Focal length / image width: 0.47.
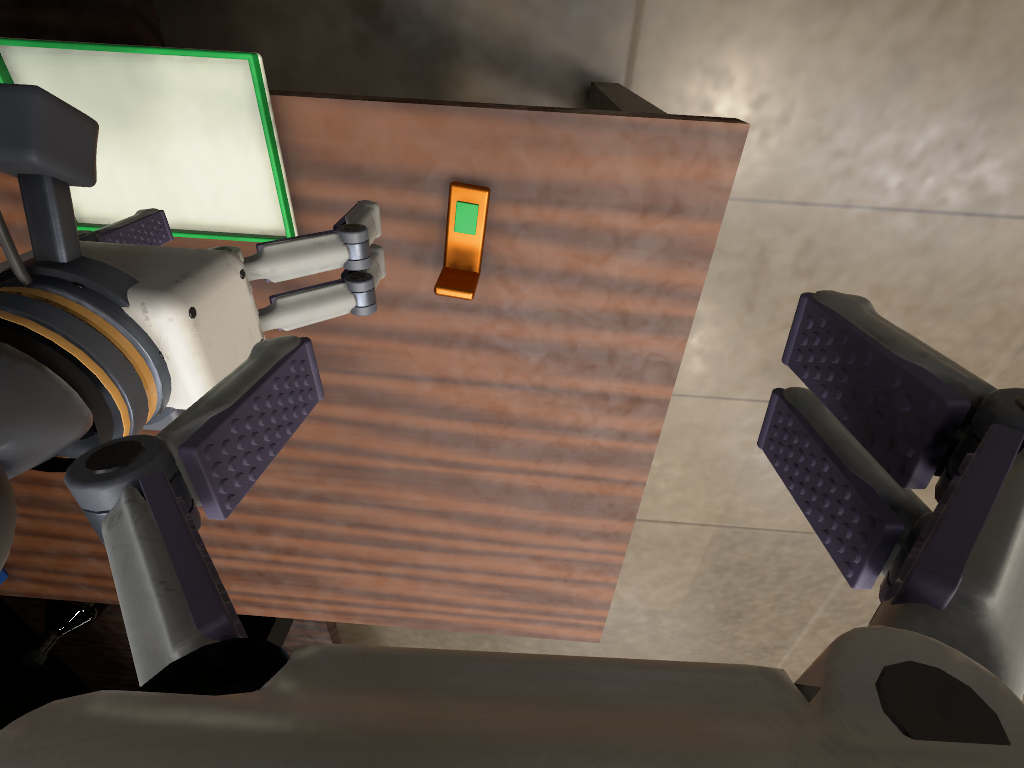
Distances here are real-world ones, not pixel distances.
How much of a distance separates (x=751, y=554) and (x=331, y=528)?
1786 millimetres

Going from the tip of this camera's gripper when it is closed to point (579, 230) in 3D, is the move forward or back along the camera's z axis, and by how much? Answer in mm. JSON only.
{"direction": "forward", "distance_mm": 372}

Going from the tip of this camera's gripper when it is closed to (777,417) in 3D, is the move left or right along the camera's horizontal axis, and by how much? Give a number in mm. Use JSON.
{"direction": "right", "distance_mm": 59}

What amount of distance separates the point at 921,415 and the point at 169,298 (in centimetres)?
21.1

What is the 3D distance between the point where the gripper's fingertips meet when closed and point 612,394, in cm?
50.1

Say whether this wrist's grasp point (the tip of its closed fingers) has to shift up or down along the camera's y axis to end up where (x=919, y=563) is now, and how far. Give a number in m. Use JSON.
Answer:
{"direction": "down", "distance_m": 0.022}

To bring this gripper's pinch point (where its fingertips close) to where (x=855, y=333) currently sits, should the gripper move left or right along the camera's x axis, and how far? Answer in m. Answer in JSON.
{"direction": "right", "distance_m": 0.059}

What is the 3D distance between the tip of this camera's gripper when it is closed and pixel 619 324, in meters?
0.450

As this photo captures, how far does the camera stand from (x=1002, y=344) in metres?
1.398

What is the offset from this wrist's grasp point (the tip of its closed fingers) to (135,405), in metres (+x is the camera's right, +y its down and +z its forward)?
(-0.137, 0.011, 0.039)

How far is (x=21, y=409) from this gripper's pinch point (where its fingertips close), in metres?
0.139

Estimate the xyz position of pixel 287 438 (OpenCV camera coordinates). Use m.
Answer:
(-0.054, 0.013, 0.119)

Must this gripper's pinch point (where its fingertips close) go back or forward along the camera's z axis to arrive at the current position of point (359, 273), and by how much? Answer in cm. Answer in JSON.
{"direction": "forward", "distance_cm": 13.3}

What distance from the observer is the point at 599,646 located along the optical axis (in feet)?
8.065

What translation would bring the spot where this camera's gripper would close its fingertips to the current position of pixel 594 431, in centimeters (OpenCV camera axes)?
(10.1, 6.6, 52.3)

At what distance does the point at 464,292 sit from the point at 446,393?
18.5 centimetres

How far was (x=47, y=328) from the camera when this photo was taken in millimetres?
151

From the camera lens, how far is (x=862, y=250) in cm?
126.9

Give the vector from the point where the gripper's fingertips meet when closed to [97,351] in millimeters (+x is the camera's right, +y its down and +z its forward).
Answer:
(-140, -7, 27)

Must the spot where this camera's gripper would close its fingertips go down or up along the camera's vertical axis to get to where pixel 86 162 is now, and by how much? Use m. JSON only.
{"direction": "up", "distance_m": 0.071}
